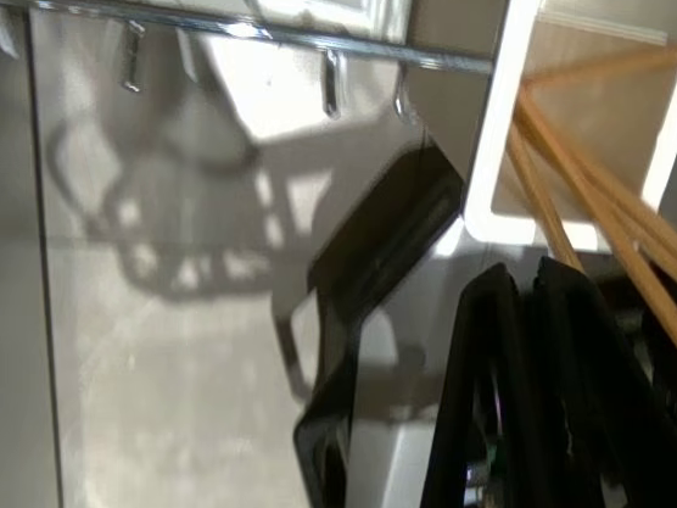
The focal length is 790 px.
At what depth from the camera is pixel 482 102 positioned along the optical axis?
292 mm

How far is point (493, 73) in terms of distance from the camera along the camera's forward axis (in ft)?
0.921

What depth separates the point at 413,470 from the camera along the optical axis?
719mm

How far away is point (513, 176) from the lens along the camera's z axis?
313mm

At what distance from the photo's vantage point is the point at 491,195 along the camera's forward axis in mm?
299

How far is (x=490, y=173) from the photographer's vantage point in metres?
0.290
